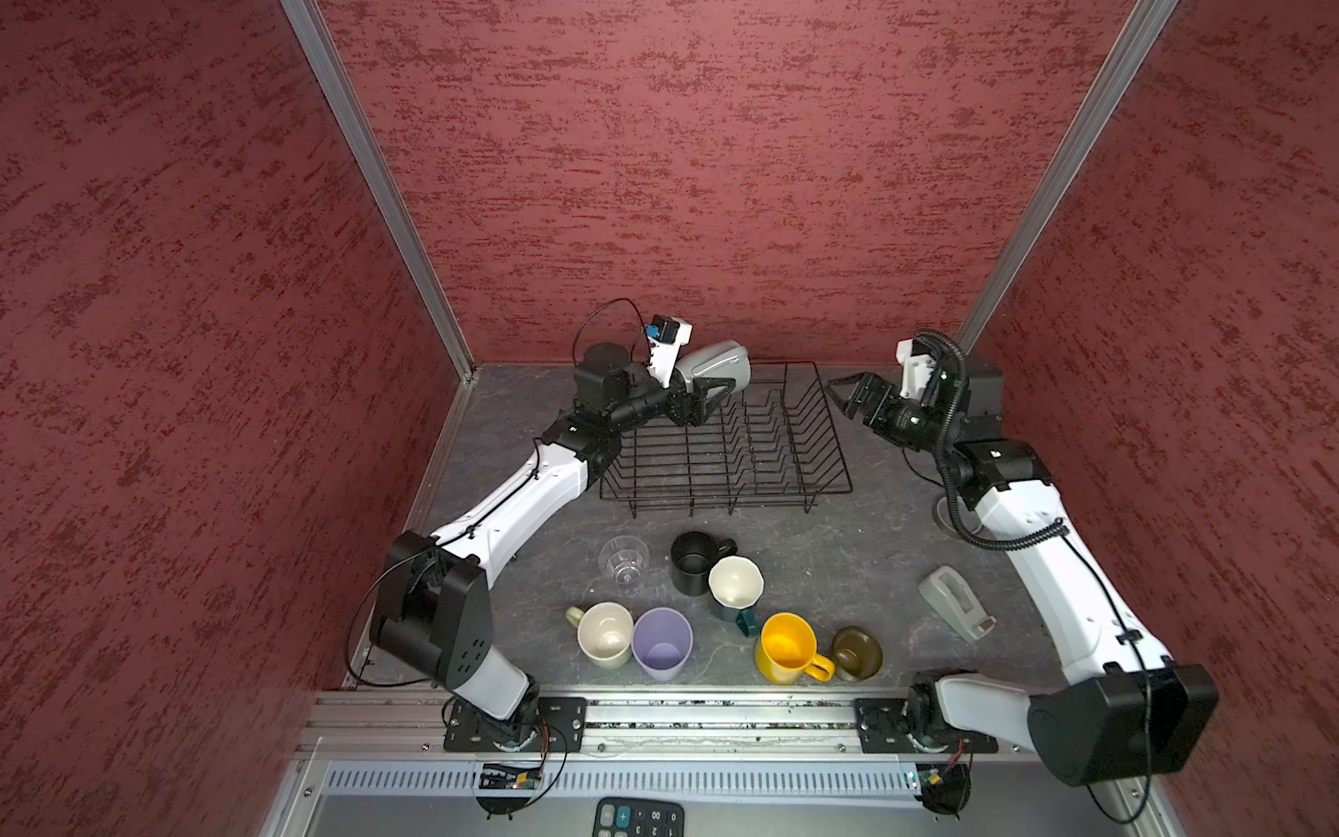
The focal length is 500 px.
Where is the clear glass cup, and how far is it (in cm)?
(624, 561), 91.5 cm
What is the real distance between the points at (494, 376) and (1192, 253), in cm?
127.2
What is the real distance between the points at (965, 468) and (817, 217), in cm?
61.0
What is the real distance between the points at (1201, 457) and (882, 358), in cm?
65.9
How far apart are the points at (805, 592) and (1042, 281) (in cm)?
74.3
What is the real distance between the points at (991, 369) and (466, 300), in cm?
102.4
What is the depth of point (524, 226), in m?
0.988
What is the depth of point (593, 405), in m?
0.623
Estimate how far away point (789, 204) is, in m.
0.949
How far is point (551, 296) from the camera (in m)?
1.114
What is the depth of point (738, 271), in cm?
106.0
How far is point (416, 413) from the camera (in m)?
1.065
